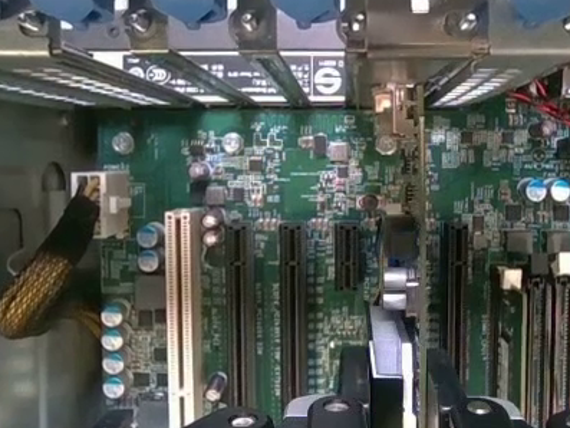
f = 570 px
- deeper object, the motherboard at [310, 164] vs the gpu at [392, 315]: The motherboard
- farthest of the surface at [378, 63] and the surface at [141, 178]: The surface at [141, 178]
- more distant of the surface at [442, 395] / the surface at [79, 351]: The surface at [79, 351]
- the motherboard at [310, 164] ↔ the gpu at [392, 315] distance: 3.3 inches
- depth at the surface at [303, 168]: 8.5 inches
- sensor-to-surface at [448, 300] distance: 8.3 inches
